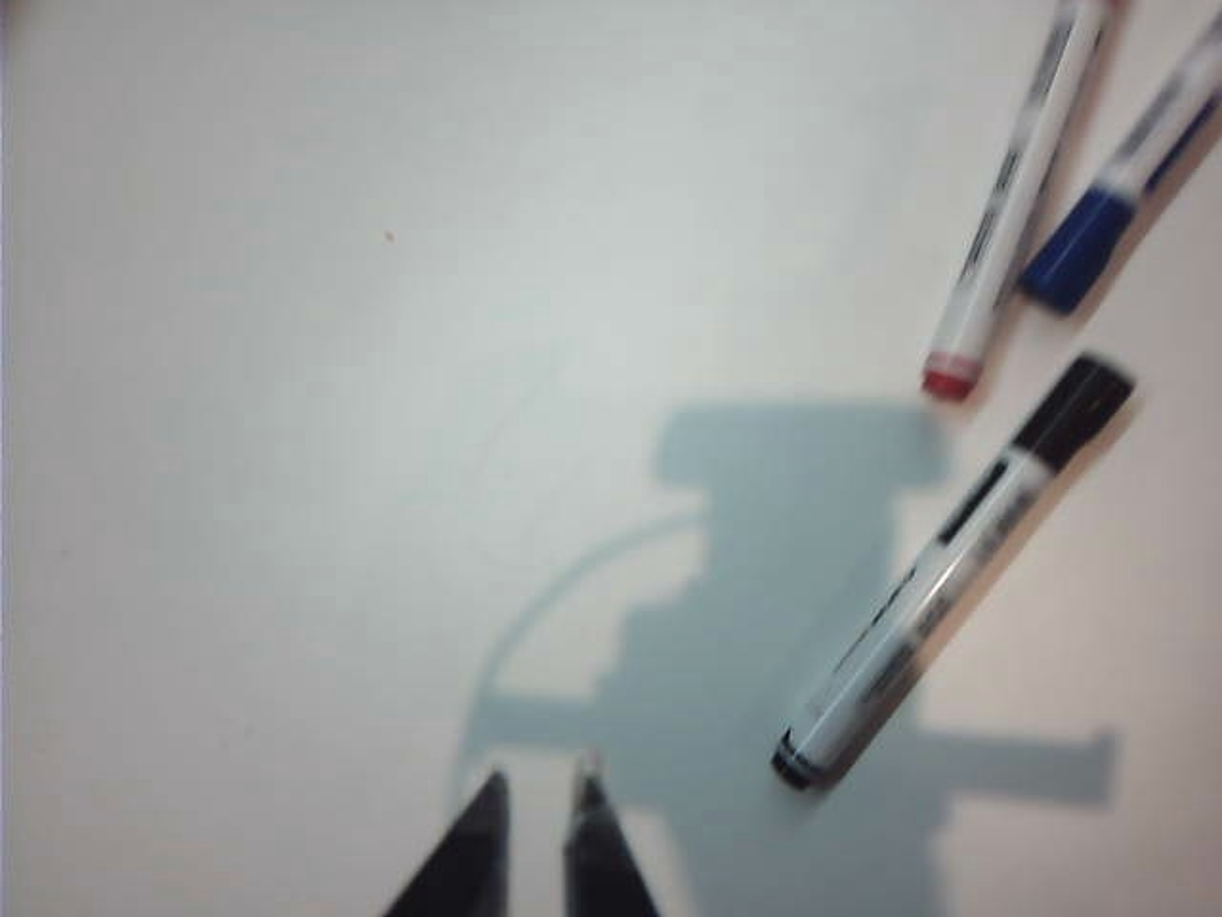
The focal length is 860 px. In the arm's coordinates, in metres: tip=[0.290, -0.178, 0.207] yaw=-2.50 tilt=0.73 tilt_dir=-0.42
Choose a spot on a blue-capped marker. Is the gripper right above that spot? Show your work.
Blue-capped marker: pixel (1075, 256)
Going straight down, the gripper lands at: (835, 655)
Gap right in the picture ~ 0.066 m
Gap up in the picture ~ 0.110 m
Picture right, in the arm's axes = (cos(yaw), sin(yaw)) = (cos(-2.50), sin(-2.50)) = (-0.801, -0.598)
Picture up, in the arm's axes = (-sin(yaw), cos(yaw)) = (0.598, -0.801)
Move = gap right * picture right + gap up * picture up = 0.066 * (-0.801, -0.598) + 0.110 * (0.598, -0.801) = (0.013, -0.128) m
New position = tip + move = (0.290, -0.178) + (0.013, -0.128) = (0.303, -0.306) m
Distance to move = sqrt(0.013**2 + (-0.128)**2) = 0.129 m
Lined up (within 0.02 m)? 0.129 >= 0.02, so no
